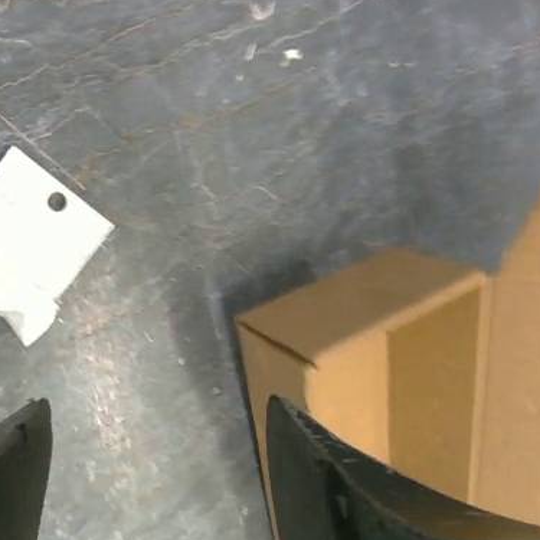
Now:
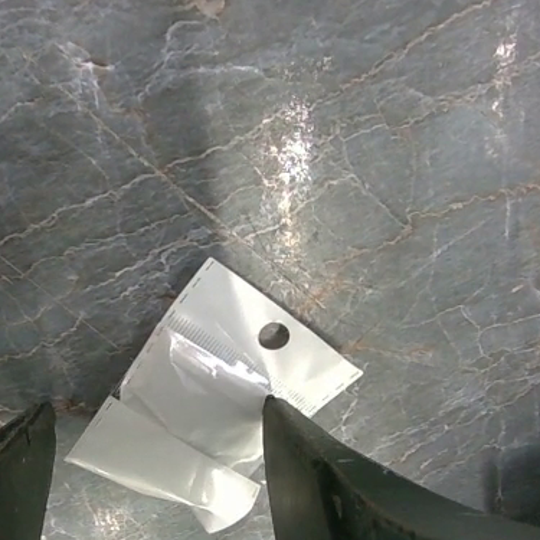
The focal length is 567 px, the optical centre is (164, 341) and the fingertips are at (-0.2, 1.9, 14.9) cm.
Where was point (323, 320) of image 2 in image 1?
[84, 196]
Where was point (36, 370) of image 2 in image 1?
out of view
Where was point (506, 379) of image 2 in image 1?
[202, 246]
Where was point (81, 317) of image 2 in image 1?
out of view
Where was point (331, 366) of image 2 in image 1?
[95, 222]
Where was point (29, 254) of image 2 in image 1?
out of view
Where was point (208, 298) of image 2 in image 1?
[11, 176]
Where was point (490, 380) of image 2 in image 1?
[193, 246]
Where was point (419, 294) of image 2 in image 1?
[139, 184]
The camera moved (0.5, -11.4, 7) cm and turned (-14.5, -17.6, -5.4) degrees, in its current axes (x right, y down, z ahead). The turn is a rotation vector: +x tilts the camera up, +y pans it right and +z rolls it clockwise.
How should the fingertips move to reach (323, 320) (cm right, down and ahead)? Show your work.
In image 1: (84, 196)
Lens distortion: small
Without the rotation = (84, 196) rotated by (14.5, 17.6, 5.4) degrees = (284, 27)
Parallax in y = 27 - 320 = -293 px
Pixels from centre = 27 - 341 = -314 px
Depth = (focal length * move down - pixels from centre * move ahead) / parallax = (567 * (-11.4) - (-314) * 7) / (-293) = (-6463.8 - (-2198)) / (-293) = -4265.8 / (-293) = 14.6 cm
Right of the camera = (x - centre x) * depth / focal length = (323 - 164) * 14.6 / 567 = 4.1 cm
Down from the camera = (y - centre y) * depth / focal length = (320 - 341) * 14.6 / 567 = -0.5 cm
From the fingertips = (right, down, depth) - fingertips = (4.1, -0.5, 14.6) - (-0.2, 1.9, 14.9) = (4.3, -2.4, -0.3) cm
Between the fingers? no
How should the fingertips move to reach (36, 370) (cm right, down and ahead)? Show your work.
In image 1: out of view, so can't triangulate
Depth ~ 14.6 cm
Right of the camera = (x - centre x) * depth / focal length = (36 - 164) * 14.6 / 567 = -3.3 cm
Down from the camera = (y - centre y) * depth / focal length = (370 - 341) * 14.6 / 567 = 0.7 cm
From the fingertips = (right, down, depth) - fingertips = (-3.3, 0.7, 14.6) - (-0.2, 1.9, 14.9) = (-3.1, -1.2, -0.3) cm
Between the fingers? maybe
